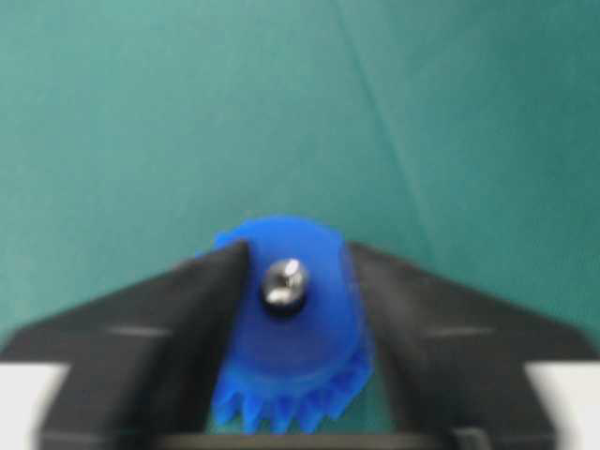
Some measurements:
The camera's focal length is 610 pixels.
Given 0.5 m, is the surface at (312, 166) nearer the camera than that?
Yes
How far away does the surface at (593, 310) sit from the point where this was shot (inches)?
8.7 in
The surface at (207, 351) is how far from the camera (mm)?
83 mm
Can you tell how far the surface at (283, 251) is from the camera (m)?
0.172 m
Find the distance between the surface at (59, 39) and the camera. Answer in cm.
25.5 cm
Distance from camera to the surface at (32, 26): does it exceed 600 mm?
No
